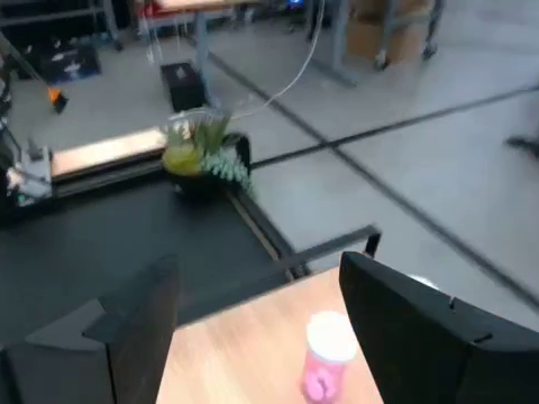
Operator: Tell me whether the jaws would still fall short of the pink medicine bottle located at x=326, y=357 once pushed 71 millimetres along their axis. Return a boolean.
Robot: False
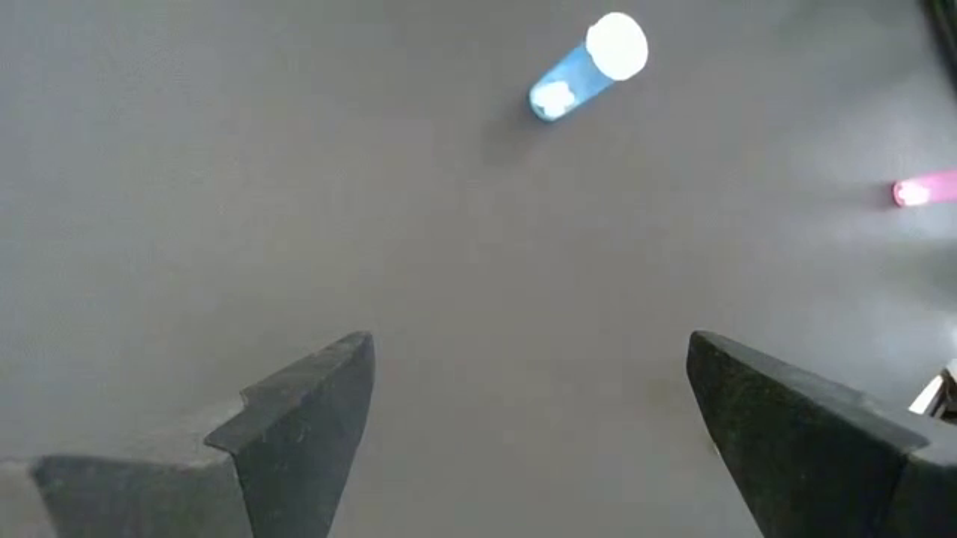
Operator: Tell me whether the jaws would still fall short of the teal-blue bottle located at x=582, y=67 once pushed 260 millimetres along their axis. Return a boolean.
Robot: False
